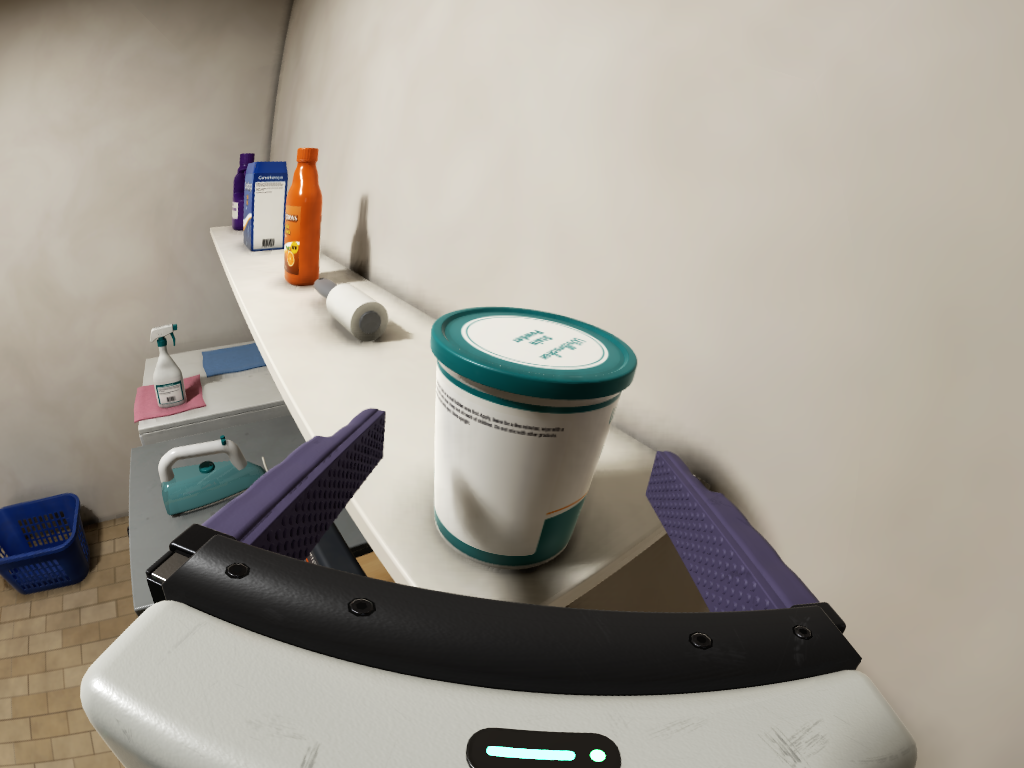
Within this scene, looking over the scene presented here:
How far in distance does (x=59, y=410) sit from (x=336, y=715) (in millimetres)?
2315

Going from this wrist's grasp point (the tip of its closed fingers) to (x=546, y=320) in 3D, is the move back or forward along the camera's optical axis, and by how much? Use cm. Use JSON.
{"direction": "forward", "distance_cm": 6.4}

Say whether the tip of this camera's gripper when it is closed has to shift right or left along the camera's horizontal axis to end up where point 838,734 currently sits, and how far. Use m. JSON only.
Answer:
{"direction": "right", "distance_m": 0.045}

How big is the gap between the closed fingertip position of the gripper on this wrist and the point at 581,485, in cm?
4.9

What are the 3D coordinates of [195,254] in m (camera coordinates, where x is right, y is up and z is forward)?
(-1.324, 0.542, 1.486)

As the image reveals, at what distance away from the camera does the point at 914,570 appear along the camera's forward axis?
0.216 m

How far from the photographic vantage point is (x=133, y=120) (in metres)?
1.060

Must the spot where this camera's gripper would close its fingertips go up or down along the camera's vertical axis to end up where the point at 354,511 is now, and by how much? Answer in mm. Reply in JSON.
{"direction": "down", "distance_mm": 53}

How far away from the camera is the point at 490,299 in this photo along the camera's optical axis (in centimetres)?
54.7

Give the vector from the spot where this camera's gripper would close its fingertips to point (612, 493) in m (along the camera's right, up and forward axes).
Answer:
(0.074, -0.051, 0.124)

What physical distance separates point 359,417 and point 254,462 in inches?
41.78

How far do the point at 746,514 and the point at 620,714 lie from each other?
344 millimetres

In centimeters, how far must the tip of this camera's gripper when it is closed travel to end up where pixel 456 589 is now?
9.0

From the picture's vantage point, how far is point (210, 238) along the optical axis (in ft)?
4.934

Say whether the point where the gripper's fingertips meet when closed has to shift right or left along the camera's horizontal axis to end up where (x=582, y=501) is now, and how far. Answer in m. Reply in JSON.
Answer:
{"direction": "right", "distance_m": 0.037}

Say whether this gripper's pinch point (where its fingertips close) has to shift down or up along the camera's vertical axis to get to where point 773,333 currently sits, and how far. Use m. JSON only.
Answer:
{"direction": "up", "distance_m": 0.071}

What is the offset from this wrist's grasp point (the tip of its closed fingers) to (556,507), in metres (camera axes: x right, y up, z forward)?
(0.020, -0.032, 0.024)

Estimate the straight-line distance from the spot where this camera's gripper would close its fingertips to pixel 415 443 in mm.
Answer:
170

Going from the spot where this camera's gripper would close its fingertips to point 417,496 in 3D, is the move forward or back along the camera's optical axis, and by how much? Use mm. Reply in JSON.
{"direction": "forward", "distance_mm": 90}

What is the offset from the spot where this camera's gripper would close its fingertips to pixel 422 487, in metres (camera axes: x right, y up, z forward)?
(-0.067, -0.040, 0.099)
